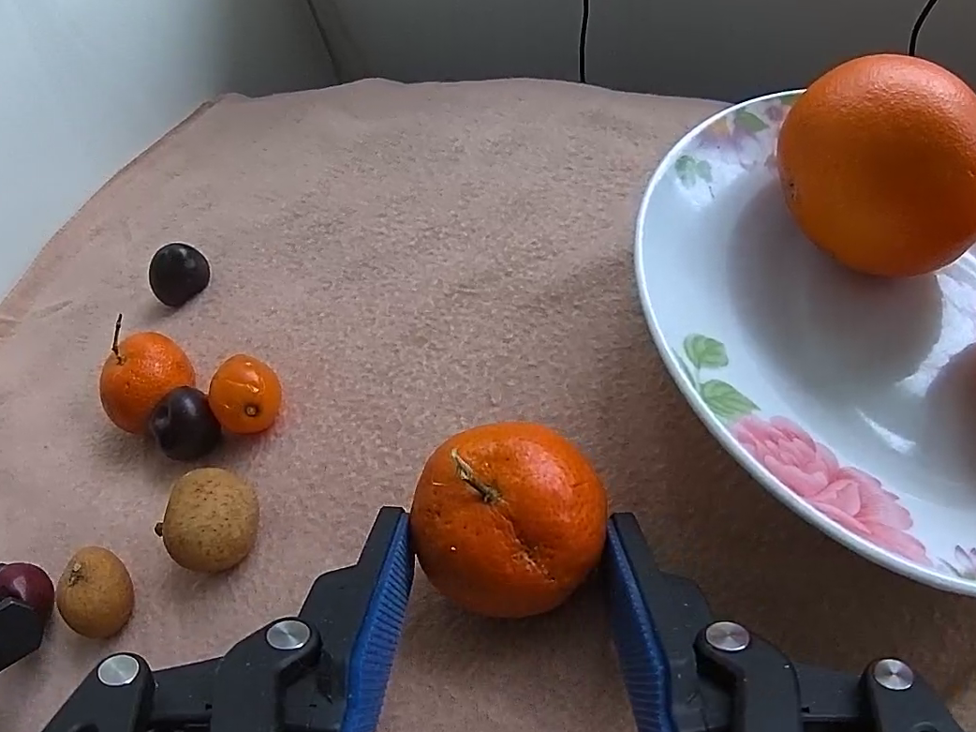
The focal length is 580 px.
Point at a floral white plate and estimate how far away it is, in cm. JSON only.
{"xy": [836, 382], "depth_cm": 13.2}
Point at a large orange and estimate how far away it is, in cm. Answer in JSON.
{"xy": [889, 149], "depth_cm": 10.9}
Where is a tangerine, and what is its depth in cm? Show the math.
Pixel: (509, 505)
Opposite edges: (410, 519), (605, 519)
Size in the image = 605 − 410 = 195 px
Real size ≈ 3.8 cm
Distance = focal length × real size ÷ size in the image = 580 × 3.8 ÷ 195 = 11.3 cm
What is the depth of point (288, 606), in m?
0.133
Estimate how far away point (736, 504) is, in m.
0.127
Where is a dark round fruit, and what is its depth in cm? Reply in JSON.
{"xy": [176, 272], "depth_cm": 21.7}
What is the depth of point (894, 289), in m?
0.144
